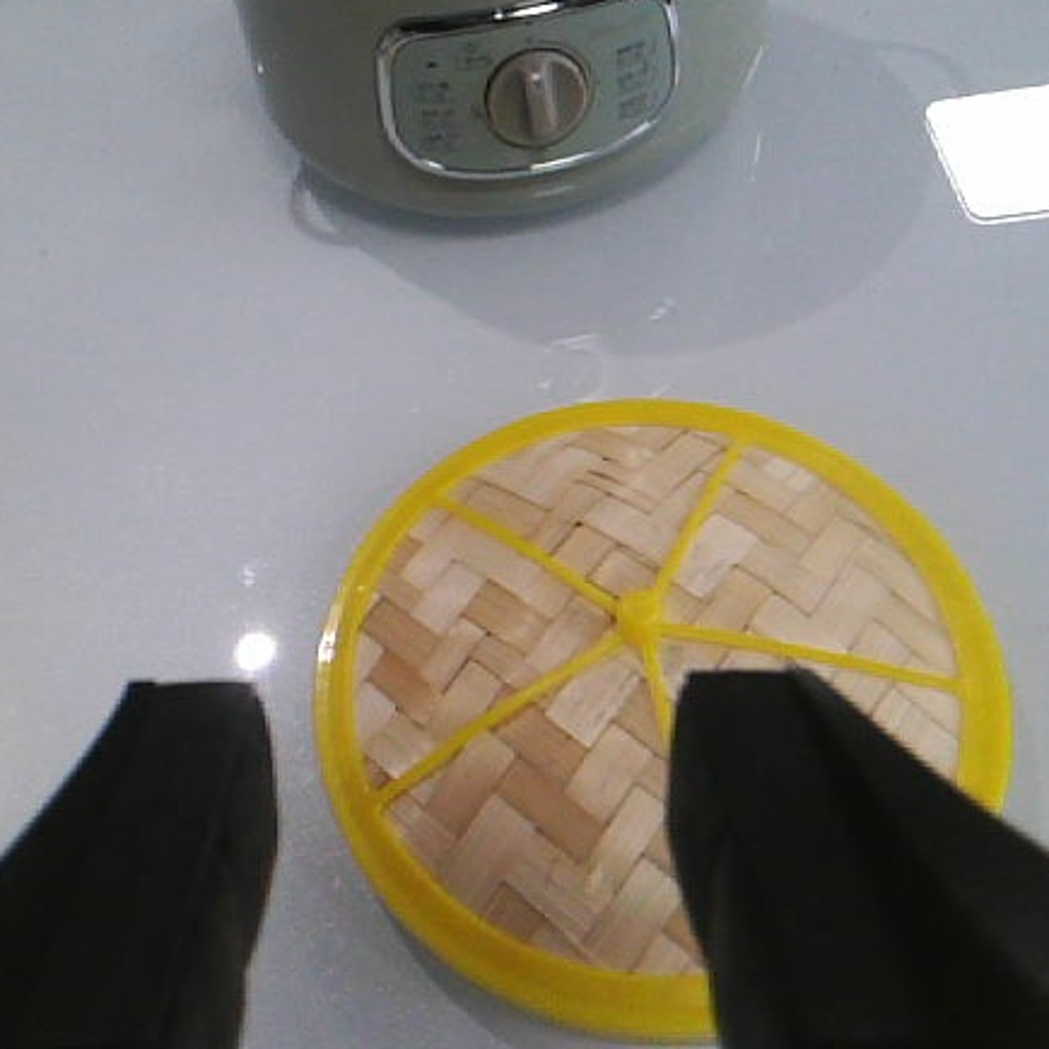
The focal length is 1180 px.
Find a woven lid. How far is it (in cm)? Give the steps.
Position in the image: (601, 553)
Endpoints: (384, 899), (895, 495)
Size in pixels = sqrt((895 - 384)^2 + (899 - 495)^2) = 651 px
Actual size: about 22.1 cm
Depth = focal length * actual size / size in pixels = 1180 * 22.1 / 651 = 40.1 cm
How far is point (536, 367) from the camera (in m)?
0.507
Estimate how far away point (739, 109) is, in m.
0.593
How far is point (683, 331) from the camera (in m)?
0.508
